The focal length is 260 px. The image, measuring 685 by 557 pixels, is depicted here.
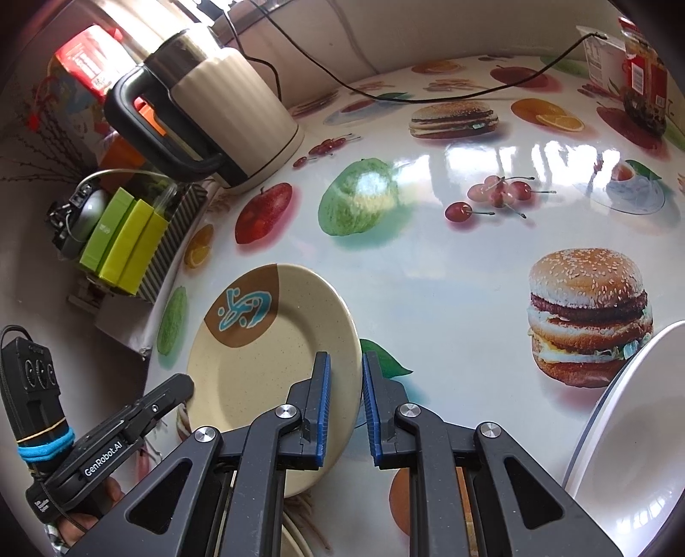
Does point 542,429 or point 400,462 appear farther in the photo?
point 542,429

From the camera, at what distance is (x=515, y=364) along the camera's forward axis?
0.11 m

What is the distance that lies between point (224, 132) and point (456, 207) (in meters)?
0.26

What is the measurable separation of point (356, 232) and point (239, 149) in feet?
0.64

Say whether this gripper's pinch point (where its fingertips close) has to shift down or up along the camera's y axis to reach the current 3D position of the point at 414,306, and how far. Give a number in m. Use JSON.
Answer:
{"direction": "up", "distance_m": 0.027}

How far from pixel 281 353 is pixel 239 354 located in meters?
0.04

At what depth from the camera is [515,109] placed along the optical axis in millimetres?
175

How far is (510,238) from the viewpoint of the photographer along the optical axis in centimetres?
13.8

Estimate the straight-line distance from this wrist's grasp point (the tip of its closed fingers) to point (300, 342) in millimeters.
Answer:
31

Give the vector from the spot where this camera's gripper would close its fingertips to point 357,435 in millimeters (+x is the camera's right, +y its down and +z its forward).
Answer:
(8, 46, 4)

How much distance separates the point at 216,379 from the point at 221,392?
0.036 ft

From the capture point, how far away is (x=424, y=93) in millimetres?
249

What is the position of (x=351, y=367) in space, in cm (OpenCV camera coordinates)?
(0.4, 3.6, 11.9)

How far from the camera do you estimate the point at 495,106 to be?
0.19m

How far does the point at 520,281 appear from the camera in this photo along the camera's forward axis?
0.410 ft

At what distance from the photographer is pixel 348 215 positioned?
0.21 metres

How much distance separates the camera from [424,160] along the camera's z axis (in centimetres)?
19.7

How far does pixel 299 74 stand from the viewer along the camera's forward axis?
1.151ft

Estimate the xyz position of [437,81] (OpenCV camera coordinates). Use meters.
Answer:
(0.127, -0.280, 0.252)

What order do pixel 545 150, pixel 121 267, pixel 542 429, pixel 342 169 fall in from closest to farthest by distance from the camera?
pixel 542 429, pixel 545 150, pixel 342 169, pixel 121 267

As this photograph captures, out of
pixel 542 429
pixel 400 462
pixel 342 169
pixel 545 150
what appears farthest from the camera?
pixel 342 169

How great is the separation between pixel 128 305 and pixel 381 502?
0.58m

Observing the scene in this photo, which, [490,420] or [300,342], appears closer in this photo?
[490,420]

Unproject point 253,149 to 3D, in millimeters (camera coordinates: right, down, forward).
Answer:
(-108, -172, 273)

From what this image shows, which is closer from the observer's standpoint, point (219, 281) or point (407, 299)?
point (407, 299)

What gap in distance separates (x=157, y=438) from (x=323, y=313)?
27.6cm

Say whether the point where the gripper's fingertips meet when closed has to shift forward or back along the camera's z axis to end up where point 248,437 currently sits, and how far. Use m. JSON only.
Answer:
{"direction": "back", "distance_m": 0.065}
